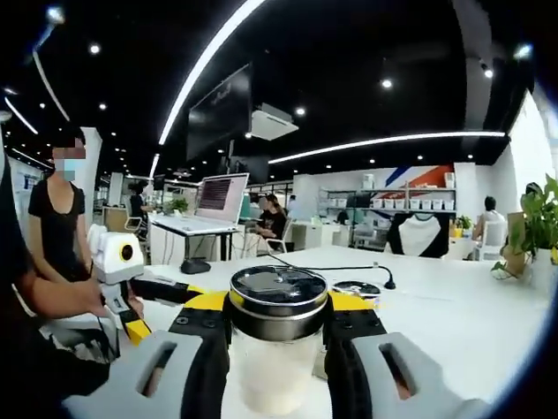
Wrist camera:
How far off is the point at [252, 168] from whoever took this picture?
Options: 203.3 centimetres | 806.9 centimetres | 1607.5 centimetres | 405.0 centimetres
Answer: 203.3 centimetres
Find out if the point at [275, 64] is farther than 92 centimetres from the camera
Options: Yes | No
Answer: Yes
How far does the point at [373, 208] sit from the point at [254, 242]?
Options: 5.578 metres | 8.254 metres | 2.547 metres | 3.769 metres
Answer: 3.769 metres
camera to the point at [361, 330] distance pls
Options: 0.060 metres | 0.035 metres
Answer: 0.060 metres
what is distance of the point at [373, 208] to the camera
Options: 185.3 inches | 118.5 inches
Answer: 185.3 inches
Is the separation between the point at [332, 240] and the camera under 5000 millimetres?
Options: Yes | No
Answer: Yes
